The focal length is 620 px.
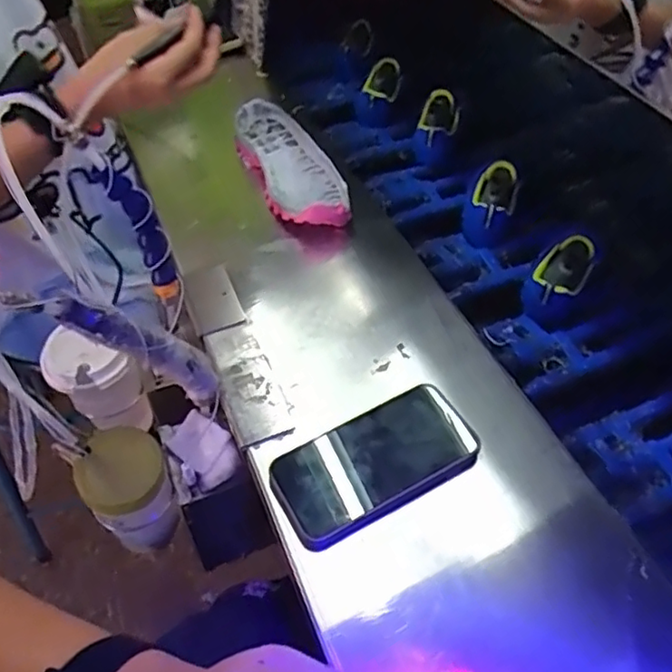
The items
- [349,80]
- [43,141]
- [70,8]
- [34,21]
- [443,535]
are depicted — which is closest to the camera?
[443,535]

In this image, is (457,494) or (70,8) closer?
(457,494)

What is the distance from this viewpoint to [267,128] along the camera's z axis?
2.722 ft

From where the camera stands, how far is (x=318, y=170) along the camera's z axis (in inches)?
30.55

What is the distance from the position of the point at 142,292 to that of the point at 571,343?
549 millimetres

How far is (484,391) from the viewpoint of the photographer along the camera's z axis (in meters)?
0.558

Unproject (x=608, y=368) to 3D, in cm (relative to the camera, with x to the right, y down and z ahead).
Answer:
(27.6, 3.3, 62.7)

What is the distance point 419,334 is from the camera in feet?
1.964

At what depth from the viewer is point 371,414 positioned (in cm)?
52.9

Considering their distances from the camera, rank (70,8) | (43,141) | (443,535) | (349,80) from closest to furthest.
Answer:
1. (443,535)
2. (43,141)
3. (349,80)
4. (70,8)

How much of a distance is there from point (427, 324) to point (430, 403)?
10.2 cm

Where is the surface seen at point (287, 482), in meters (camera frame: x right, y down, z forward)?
(-0.039, 0.117, 0.493)

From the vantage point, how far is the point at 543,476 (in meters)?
0.516

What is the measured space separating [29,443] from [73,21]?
3.446ft

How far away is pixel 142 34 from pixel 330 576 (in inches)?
21.23

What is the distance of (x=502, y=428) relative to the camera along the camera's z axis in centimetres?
53.9

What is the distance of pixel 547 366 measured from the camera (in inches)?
24.73

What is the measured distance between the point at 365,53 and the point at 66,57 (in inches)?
18.88

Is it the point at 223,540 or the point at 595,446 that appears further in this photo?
the point at 223,540

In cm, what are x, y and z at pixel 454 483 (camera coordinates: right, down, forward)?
(10.0, 12.5, 52.4)

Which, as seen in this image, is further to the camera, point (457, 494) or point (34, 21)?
point (34, 21)

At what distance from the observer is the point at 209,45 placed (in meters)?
0.619

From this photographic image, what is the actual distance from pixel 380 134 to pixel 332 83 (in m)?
0.171
